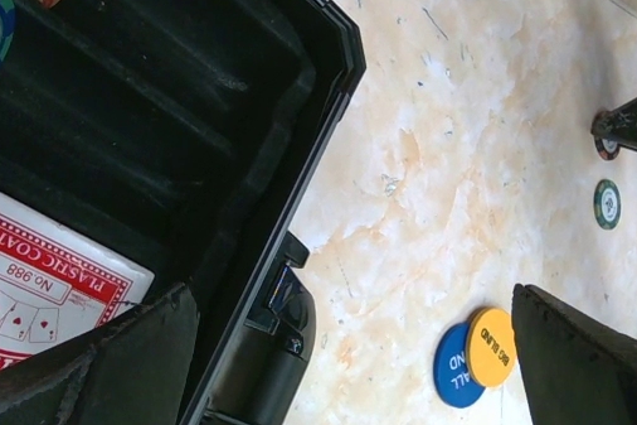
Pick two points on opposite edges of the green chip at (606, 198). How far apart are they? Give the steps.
True span ≈ 3.9 cm
Edge pixels: (605, 179), (609, 228)
Span in pixels = sqrt((609 - 605)^2 + (228 - 179)^2) = 49 px
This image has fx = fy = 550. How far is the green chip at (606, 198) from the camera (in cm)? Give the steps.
Distance = focal length * true span / span in pixels = 550 * 3.9 / 49 = 43.8 cm
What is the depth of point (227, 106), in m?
0.216
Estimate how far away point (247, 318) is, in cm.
18.1
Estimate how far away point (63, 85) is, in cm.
17.8
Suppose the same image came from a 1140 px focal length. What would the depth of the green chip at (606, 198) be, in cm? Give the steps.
Distance = focal length * true span / span in pixels = 1140 * 3.9 / 49 = 90.7 cm
